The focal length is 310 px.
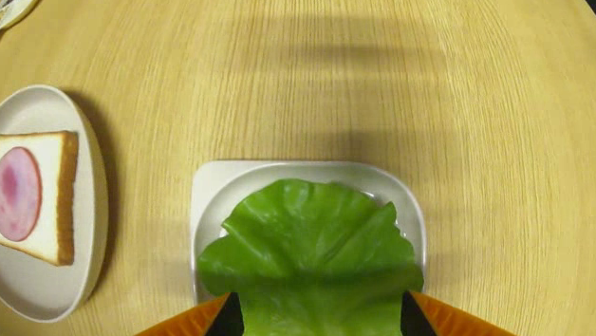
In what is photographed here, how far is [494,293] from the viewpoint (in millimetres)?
169

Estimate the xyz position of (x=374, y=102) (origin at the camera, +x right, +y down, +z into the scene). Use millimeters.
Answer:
(51, -51, 203)

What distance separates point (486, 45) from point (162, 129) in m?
0.271

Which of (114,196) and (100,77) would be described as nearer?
(114,196)

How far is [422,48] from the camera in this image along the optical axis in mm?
212

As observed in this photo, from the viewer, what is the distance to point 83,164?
188 mm

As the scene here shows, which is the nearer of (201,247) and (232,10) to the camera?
(201,247)

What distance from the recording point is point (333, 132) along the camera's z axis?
199 millimetres

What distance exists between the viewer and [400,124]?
199 millimetres

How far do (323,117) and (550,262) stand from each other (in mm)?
217

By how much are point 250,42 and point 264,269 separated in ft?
0.601

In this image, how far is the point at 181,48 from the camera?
0.726 ft

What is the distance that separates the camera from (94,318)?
17.6cm

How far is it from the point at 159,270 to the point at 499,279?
234 mm

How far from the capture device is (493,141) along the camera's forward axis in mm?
193

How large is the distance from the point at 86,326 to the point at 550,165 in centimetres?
40.1

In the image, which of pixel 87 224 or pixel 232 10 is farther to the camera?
pixel 232 10

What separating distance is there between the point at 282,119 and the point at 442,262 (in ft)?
0.495

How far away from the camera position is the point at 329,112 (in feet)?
0.664

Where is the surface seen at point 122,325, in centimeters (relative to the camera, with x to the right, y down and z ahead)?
(-13.3, 13.0, 17.5)

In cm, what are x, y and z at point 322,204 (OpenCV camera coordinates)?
(1.2, 2.2, 15.9)
